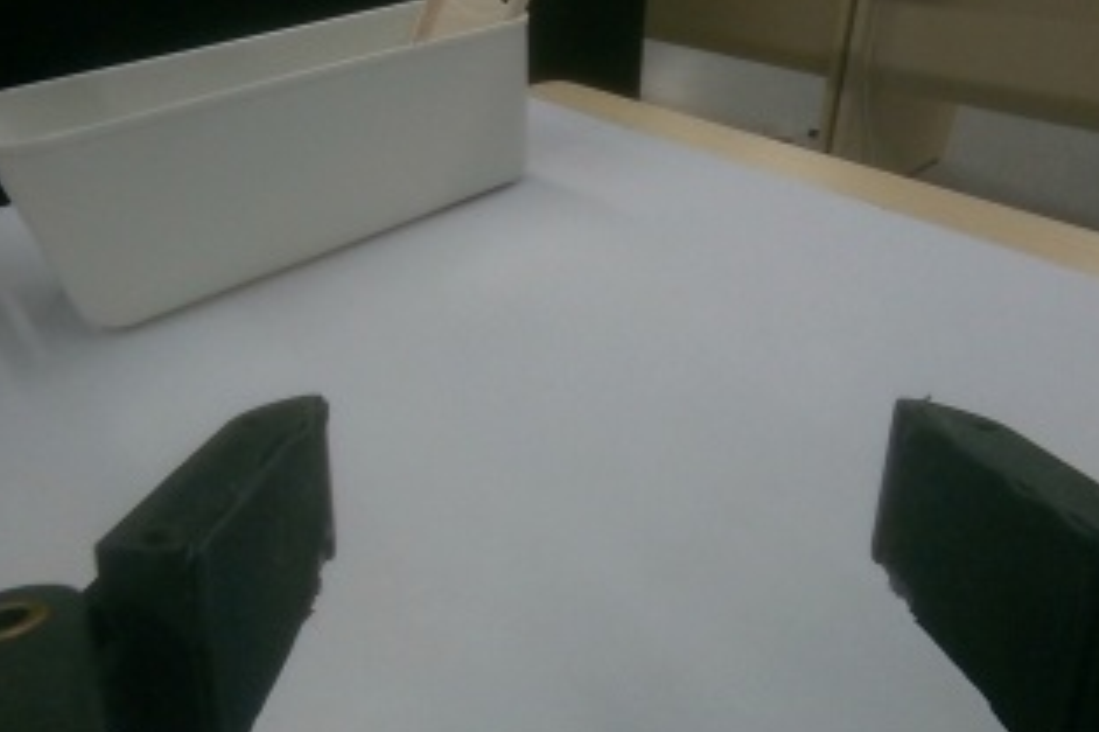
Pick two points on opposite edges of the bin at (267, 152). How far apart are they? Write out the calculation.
Physical size ≈ 25.6 cm
Edge pixels: (24, 219), (526, 80)
Size in the image = √((526 − 24)² + (219 − 80)²) = 521 px
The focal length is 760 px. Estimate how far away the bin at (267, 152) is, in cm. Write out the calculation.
Depth = focal length × physical size / size in the image = 760 × 25.6 / 521 = 37.3 cm
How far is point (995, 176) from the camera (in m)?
1.901
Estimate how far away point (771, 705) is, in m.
0.197
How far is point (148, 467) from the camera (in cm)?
28.0
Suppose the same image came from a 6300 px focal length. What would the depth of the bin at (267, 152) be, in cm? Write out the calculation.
Depth = focal length × physical size / size in the image = 6300 × 25.6 / 521 = 309.6 cm
